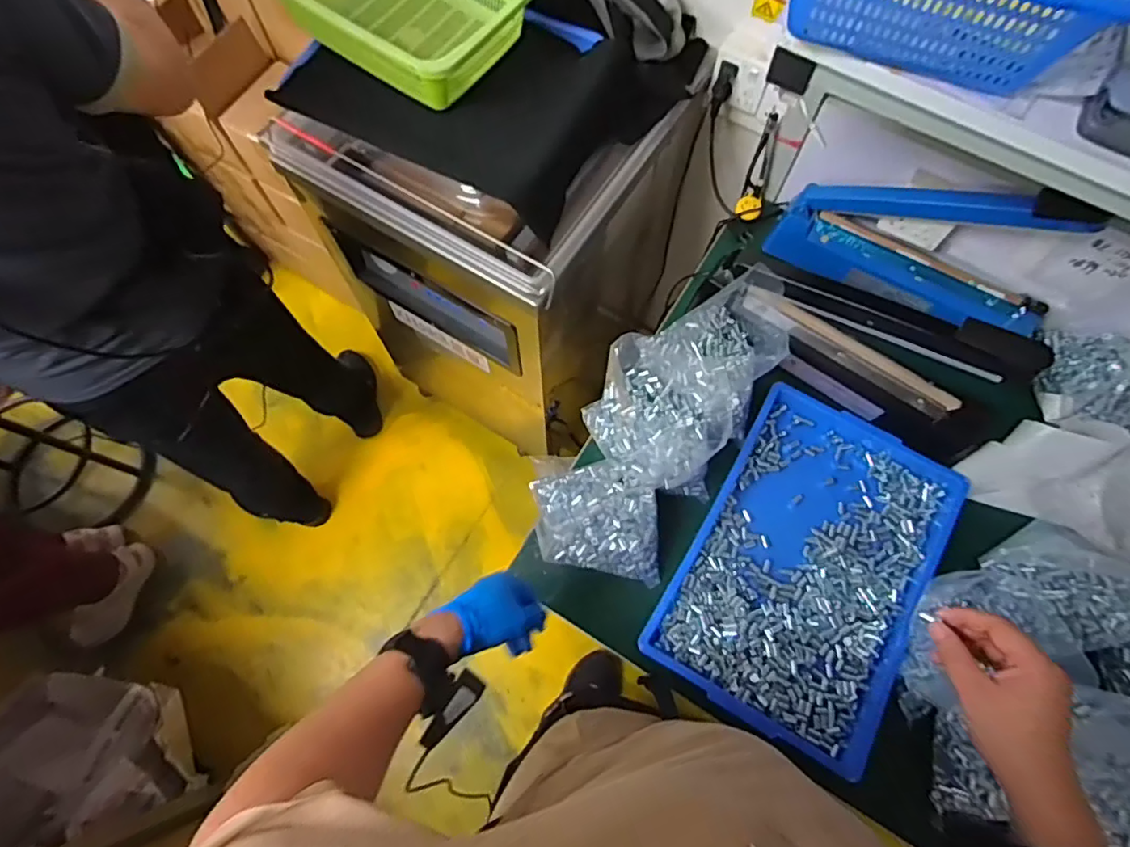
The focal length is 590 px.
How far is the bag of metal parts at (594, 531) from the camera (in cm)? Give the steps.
Edges: (535, 523), (657, 523)
Real span ≈ 15.9 cm
Apparent span = 657 - 535 = 122 px
Depth = focal length × real span / apparent span = 590 × 15.9 / 122 = 76.9 cm
